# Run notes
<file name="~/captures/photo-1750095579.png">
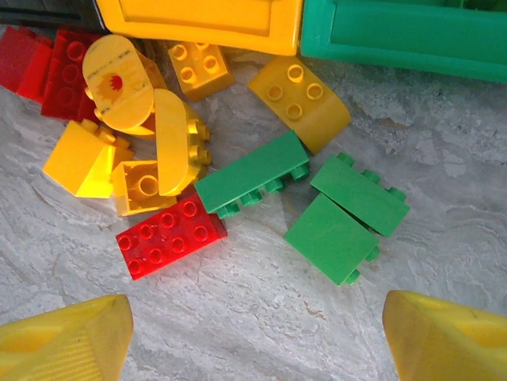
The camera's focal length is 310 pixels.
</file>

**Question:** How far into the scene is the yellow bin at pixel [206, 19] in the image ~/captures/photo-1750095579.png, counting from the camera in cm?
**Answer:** 17.2

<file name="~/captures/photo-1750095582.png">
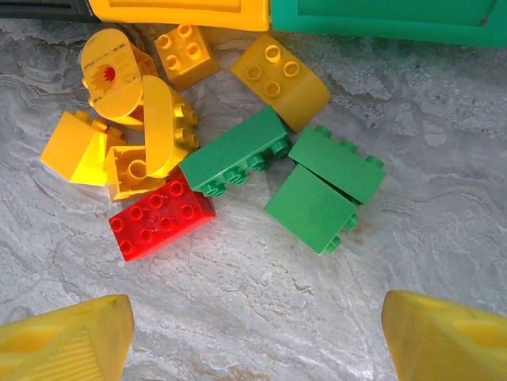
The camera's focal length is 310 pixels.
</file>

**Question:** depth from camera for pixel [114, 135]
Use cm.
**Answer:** 22.2

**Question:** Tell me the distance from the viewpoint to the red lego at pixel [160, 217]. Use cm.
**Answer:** 19.8

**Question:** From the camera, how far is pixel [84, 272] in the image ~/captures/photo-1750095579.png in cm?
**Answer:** 22.3

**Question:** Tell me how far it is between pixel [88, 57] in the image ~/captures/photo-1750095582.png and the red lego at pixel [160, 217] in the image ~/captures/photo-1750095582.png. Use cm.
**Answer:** 11.7

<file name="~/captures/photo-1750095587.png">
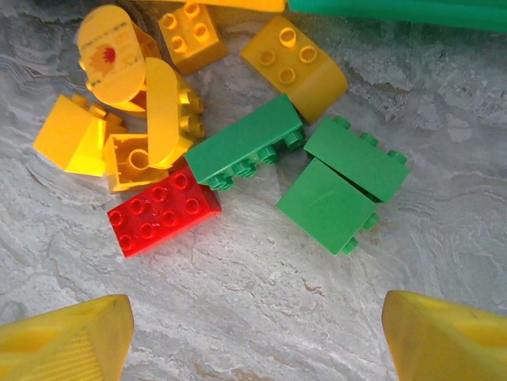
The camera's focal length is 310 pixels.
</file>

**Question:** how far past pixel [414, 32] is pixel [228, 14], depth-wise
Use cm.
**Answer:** 2.7

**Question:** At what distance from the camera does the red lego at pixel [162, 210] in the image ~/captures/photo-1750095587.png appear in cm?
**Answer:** 18.4

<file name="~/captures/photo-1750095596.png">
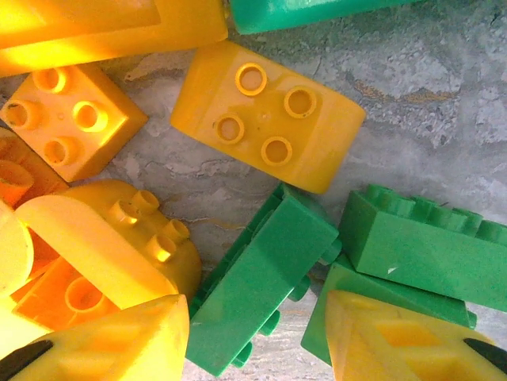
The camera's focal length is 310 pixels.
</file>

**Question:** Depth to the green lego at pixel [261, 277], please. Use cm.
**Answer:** 9.3

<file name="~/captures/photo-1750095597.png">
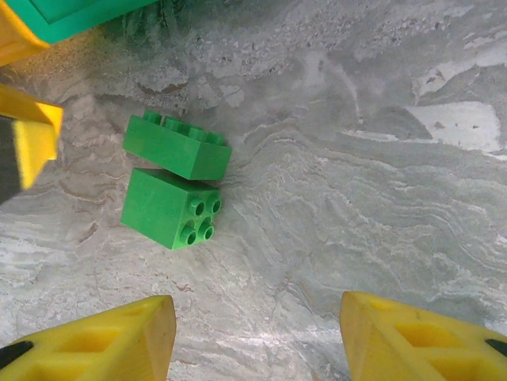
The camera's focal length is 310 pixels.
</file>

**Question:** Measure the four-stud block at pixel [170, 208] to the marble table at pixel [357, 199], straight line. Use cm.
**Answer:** 9.1

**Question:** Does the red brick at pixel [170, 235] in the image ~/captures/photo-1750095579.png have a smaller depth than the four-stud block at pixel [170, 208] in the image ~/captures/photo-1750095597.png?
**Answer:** no

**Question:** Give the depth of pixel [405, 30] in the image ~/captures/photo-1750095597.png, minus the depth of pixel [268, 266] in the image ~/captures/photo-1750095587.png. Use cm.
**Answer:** -5.1

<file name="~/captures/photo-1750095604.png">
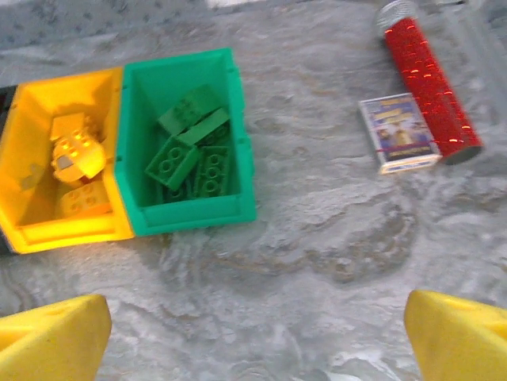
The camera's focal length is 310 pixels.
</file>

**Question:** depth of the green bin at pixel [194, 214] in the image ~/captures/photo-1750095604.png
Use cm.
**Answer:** 29.4

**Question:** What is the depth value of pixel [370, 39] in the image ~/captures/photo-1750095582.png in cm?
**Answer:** 19.2

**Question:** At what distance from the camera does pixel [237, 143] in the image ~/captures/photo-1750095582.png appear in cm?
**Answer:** 17.5

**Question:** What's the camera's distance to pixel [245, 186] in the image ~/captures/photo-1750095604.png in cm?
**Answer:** 28.4

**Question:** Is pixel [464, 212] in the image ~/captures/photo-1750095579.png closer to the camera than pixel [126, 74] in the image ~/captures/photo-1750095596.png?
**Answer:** no

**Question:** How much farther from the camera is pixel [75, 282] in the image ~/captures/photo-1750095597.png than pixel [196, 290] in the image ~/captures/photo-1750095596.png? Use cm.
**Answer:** 12.2

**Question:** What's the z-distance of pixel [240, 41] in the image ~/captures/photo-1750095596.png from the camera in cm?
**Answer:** 11.0

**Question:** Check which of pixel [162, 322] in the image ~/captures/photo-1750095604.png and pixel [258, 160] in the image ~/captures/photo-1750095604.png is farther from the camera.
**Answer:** pixel [258, 160] in the image ~/captures/photo-1750095604.png

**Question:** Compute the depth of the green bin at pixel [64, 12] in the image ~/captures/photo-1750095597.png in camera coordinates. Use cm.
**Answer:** 17.0

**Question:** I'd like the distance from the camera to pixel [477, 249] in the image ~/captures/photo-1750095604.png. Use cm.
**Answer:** 29.1

